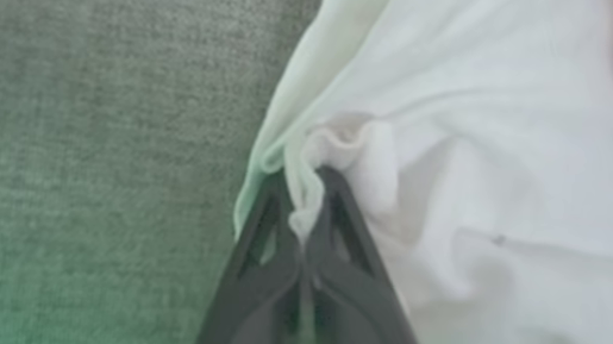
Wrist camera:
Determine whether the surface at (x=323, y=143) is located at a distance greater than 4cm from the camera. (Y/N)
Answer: Y.
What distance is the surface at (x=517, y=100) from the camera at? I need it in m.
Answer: About 0.114m.
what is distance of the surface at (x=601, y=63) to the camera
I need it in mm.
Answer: About 117mm.
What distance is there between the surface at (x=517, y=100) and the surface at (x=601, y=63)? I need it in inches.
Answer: About 0.8in.
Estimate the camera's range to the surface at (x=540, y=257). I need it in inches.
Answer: About 4.6in.
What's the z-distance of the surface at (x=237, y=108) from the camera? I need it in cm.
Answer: About 10.1cm.
